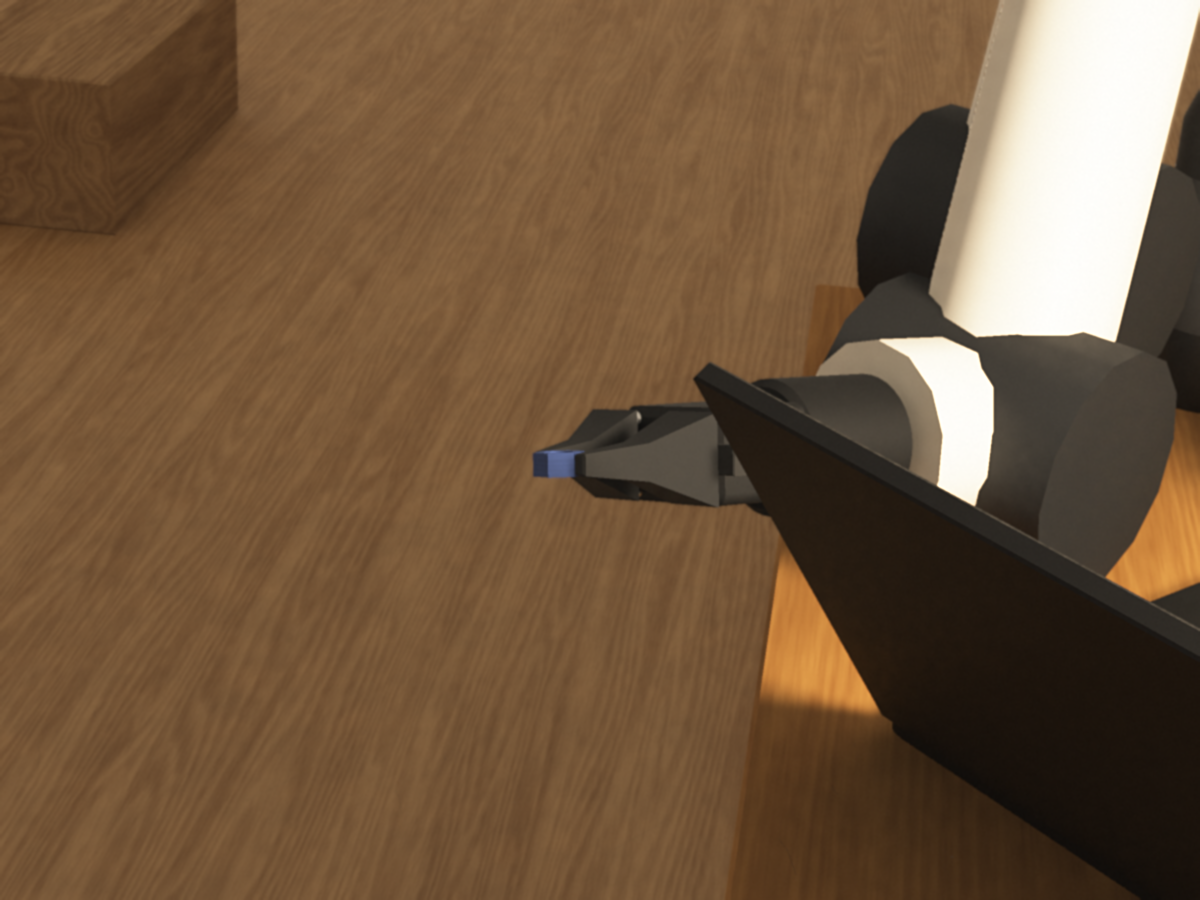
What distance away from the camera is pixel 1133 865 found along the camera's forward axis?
728 mm

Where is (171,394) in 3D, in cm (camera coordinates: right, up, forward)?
(-56.1, 7.3, 295.1)

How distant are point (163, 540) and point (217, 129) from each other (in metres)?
1.507

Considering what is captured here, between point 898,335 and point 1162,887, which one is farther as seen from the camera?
point 898,335

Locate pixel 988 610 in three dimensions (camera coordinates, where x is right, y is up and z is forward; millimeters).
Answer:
(112, -46, 651)

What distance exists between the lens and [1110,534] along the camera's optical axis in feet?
3.014

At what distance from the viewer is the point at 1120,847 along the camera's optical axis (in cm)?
72.4

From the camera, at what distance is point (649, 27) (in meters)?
4.712

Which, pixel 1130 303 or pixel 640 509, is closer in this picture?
pixel 1130 303

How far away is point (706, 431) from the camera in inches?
31.22

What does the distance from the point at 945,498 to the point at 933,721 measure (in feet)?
0.576

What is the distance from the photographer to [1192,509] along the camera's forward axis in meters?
1.008

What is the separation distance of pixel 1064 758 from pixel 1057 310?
25.1 cm

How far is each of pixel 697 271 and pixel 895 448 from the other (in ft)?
8.543

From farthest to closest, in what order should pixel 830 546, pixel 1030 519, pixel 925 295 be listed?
1. pixel 925 295
2. pixel 1030 519
3. pixel 830 546

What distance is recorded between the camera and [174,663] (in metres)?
2.352

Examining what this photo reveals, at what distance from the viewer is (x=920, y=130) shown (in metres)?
0.995

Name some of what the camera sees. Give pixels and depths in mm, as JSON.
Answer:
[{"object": "nut", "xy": [554, 463], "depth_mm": 788}]
